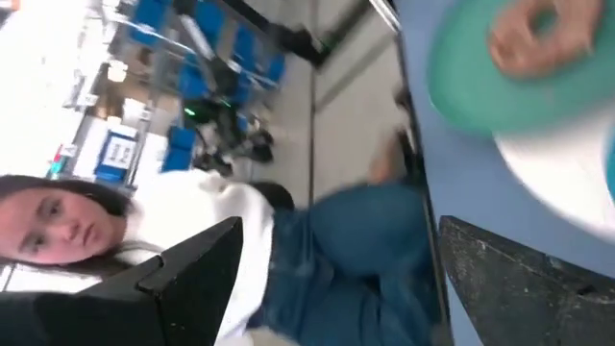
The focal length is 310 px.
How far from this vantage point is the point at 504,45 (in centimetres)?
35.1

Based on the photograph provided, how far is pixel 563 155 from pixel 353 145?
1915mm

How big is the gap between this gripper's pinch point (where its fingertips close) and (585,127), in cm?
30.8

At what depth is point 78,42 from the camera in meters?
3.155

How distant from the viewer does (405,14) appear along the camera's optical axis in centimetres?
58.4

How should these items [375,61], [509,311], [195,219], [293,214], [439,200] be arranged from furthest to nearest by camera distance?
[375,61]
[293,214]
[195,219]
[439,200]
[509,311]

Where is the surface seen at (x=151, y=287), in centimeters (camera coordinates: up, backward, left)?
(-2.2, -5.9, 3.0)

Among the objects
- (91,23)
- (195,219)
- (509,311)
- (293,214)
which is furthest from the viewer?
(91,23)

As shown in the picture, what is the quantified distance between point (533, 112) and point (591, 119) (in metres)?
0.052

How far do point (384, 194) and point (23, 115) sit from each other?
3.705m

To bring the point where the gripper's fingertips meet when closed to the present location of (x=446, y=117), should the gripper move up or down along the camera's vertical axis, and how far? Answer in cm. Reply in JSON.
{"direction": "up", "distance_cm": 9.2}

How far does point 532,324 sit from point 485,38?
1.423 feet

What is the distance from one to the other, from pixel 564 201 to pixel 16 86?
4.069 meters

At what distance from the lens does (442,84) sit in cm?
42.7

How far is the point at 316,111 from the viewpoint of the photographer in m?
2.843

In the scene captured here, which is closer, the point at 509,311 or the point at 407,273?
the point at 509,311

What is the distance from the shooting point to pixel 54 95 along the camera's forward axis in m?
3.014

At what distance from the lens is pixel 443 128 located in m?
0.444

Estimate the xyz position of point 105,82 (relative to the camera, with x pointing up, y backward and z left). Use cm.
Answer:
(97.5, -323.5, 214.2)

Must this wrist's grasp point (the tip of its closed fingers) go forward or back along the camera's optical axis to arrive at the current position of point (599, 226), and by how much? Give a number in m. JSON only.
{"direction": "forward", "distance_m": 0.157}

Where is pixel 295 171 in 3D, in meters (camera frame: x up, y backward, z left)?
(0.031, -2.926, 0.124)

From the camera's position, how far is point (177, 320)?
65 mm

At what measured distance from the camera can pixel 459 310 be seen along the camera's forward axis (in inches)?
13.94

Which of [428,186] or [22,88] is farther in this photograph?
[22,88]

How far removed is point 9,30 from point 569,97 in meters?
4.238

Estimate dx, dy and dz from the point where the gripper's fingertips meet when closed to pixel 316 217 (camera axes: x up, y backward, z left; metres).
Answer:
(-0.072, -0.551, -0.006)

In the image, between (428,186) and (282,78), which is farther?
(282,78)
